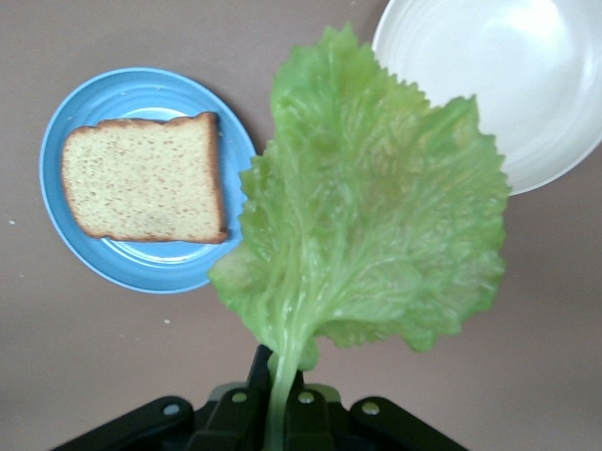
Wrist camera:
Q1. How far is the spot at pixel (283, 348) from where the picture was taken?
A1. The spot at pixel (283, 348) sits about 12.5 cm away.

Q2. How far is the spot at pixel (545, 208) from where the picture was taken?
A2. The spot at pixel (545, 208) sits about 34.0 cm away.

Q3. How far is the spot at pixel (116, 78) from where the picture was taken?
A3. The spot at pixel (116, 78) sits about 31.9 cm away.

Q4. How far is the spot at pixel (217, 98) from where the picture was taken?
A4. The spot at pixel (217, 98) sits about 34.2 cm away.

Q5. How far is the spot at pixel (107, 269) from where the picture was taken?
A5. The spot at pixel (107, 269) sits about 36.4 cm away.

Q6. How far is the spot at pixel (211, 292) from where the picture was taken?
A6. The spot at pixel (211, 292) sits about 38.4 cm away.

